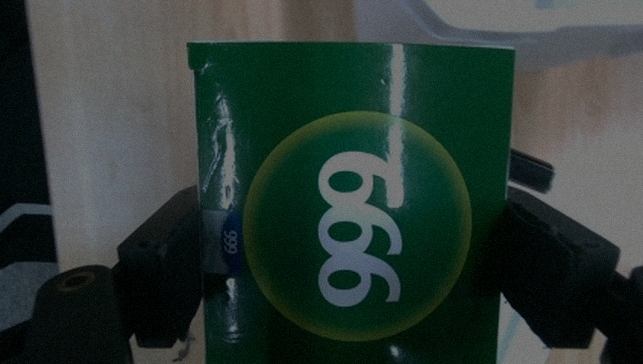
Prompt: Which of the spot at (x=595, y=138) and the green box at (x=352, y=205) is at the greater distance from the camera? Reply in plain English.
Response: The spot at (x=595, y=138), I'd say.

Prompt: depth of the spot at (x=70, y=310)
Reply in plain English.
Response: Its depth is about 5.4 cm.

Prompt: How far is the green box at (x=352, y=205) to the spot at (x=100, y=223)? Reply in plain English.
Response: That's roughly 22.1 cm.

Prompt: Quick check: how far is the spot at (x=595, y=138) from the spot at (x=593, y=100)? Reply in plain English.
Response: I get 3.0 cm.

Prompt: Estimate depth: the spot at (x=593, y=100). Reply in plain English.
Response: Its depth is about 26.2 cm.

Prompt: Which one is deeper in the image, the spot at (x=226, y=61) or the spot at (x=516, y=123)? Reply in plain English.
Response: The spot at (x=516, y=123) sits farther back.

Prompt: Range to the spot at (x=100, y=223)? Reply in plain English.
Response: Somewhere near 22.9 cm.

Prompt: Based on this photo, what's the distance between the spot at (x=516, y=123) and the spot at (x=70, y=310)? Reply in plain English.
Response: My estimate is 28.8 cm.

